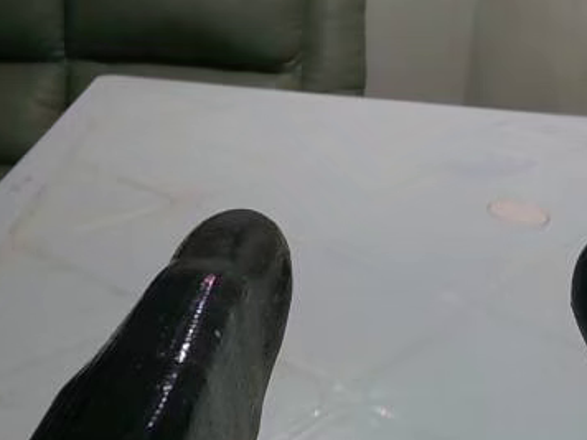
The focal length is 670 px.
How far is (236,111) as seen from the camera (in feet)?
2.741

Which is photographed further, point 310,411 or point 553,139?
point 553,139

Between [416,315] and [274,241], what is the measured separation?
26.9 centimetres

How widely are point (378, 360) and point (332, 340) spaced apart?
26mm

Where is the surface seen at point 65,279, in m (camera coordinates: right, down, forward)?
(-0.118, 0.031, 0.367)

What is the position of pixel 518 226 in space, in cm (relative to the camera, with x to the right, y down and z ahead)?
(16.8, 0.5, 48.3)

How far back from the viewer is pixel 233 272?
0.081 meters

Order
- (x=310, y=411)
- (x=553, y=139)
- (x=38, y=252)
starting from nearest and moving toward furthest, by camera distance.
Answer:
(x=310, y=411)
(x=38, y=252)
(x=553, y=139)

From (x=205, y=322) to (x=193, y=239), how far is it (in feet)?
0.082

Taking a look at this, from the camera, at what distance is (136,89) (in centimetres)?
87.0

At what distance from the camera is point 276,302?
0.096m

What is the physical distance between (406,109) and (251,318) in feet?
2.625

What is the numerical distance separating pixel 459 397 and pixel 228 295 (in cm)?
23.9

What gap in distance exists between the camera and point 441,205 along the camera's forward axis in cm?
51.2

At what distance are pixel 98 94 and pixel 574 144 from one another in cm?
57.5

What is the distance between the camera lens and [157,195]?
0.485 meters

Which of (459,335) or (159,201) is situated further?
(159,201)

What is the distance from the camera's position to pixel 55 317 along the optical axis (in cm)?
33.4

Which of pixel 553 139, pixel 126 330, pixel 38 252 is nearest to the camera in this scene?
pixel 126 330

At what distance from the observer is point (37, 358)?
303 mm

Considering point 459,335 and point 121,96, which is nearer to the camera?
point 459,335

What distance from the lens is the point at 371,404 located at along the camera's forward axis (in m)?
0.284

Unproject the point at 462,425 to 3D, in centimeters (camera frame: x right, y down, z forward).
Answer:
(7.0, 8.6, 27.3)
